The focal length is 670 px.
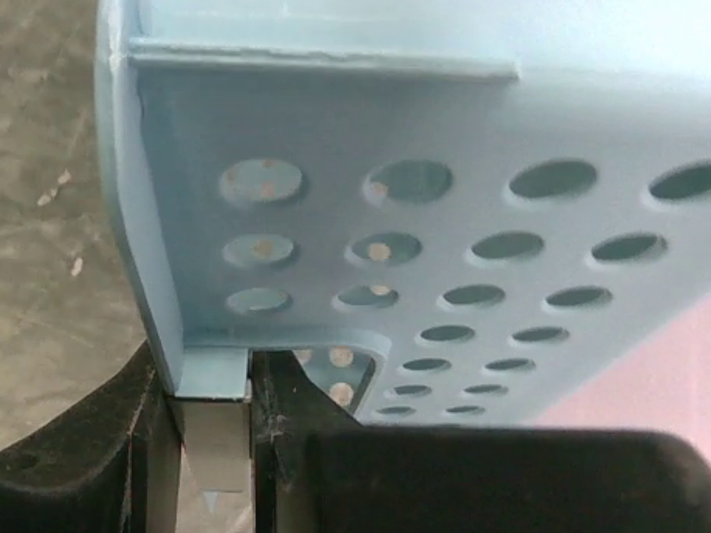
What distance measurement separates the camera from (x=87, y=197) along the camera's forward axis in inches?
11.04

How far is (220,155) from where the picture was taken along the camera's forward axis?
7.6cm

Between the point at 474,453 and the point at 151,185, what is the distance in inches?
2.20

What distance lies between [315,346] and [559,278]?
0.142 feet

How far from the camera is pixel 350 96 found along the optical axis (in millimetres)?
71

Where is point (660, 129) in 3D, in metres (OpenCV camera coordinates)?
(0.034, -0.016, 0.082)

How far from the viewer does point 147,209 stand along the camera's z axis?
0.080 m

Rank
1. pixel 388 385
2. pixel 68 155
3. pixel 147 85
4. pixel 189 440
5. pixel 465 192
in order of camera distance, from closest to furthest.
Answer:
pixel 147 85 → pixel 465 192 → pixel 189 440 → pixel 388 385 → pixel 68 155

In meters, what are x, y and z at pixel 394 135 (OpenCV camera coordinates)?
(0.004, -0.015, 0.077)

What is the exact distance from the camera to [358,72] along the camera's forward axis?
0.225 feet

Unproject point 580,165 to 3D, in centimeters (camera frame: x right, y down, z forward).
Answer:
(2.7, -1.2, 8.6)

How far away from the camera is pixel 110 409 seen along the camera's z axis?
3.51 inches

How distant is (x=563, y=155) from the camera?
84mm

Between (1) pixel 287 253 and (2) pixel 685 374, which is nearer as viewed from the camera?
(1) pixel 287 253

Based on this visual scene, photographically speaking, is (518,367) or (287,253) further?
(518,367)

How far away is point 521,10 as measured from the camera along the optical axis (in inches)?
3.02

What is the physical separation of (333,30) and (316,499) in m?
0.049

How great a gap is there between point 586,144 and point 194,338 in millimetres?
69

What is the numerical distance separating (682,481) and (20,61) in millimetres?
295

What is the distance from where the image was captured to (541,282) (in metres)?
0.113

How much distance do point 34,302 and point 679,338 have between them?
1.147 feet

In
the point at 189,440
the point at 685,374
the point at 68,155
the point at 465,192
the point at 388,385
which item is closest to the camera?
the point at 465,192

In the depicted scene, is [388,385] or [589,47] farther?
[388,385]
